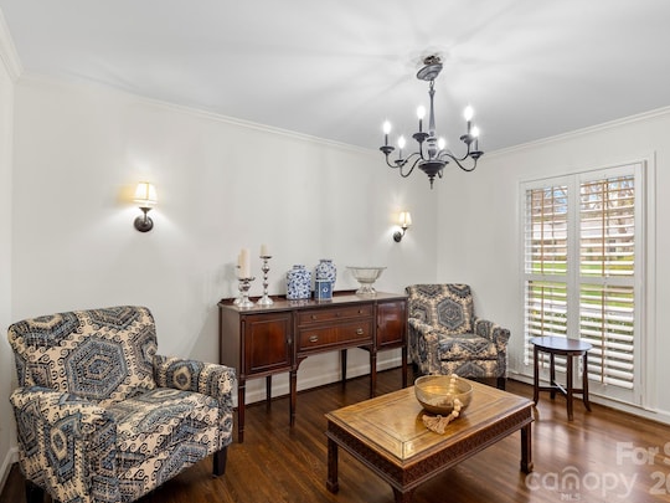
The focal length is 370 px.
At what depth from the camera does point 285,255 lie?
3542 millimetres

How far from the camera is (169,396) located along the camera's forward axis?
2.19m

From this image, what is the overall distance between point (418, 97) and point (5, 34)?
2477mm

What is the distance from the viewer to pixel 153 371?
246cm

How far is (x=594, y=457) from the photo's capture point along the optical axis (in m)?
2.36

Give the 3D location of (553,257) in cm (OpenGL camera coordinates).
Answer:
(215, -6, -354)

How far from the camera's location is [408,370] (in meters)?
4.13

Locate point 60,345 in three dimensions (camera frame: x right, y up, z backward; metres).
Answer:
(-1.56, -0.53, -2.14)

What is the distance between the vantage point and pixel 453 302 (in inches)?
161

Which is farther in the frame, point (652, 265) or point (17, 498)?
point (652, 265)

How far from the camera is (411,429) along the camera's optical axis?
1.88 meters

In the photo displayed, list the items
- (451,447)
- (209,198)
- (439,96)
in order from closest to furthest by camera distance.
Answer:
(451,447)
(439,96)
(209,198)

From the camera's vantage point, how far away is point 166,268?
296 cm

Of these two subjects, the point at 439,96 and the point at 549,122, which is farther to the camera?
the point at 549,122

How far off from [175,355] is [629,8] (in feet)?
11.8

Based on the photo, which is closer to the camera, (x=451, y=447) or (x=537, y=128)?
(x=451, y=447)

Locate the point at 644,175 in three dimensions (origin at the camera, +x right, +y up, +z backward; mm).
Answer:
(2558, 625, -2950)

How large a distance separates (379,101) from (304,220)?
136cm

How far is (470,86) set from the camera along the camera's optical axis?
2.50 metres

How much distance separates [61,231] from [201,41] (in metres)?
1.60

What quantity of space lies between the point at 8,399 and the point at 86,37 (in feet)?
7.23

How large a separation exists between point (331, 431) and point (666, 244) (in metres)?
2.96

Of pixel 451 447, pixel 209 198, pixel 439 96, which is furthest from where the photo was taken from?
pixel 209 198
